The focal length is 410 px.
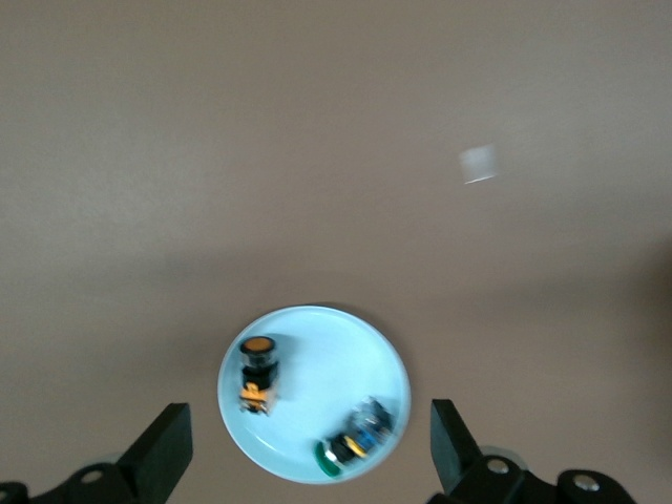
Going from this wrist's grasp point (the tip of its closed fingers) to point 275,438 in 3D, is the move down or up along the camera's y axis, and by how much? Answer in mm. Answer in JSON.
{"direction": "down", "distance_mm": 124}

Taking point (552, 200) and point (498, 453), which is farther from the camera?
point (498, 453)

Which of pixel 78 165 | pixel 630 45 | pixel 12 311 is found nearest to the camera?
pixel 630 45

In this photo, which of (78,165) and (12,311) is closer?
(78,165)

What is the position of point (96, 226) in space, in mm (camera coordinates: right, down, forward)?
(-239, -30, 397)

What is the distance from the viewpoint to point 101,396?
42.3 centimetres

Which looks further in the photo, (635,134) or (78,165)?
(78,165)

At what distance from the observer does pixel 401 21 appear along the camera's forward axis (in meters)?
0.355

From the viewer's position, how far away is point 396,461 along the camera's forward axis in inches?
16.36

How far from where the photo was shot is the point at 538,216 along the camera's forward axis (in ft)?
1.221

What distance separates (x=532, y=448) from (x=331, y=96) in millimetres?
396

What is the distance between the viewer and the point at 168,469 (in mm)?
130

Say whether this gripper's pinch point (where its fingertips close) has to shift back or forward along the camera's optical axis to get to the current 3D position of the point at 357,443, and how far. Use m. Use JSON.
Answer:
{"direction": "forward", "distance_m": 0.212}

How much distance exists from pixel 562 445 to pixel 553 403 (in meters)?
0.046

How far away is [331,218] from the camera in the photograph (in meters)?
0.383

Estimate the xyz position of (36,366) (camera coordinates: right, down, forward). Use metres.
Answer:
(-0.318, 0.116, 0.423)

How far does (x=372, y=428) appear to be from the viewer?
0.378 m

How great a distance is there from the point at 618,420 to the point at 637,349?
0.074 m

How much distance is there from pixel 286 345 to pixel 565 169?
0.308 metres

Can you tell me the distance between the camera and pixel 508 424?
0.403 m

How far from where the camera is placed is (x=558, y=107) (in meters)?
0.358

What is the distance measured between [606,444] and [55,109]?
627 millimetres

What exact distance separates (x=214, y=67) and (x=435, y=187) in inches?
9.03

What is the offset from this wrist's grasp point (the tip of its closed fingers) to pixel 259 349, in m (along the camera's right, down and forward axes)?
(-0.062, 0.022, 0.207)

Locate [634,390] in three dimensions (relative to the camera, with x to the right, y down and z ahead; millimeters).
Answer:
(286, 129, 391)

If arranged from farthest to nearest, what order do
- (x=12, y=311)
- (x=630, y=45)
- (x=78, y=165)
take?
(x=12, y=311), (x=78, y=165), (x=630, y=45)

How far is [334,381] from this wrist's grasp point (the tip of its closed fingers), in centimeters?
24.8
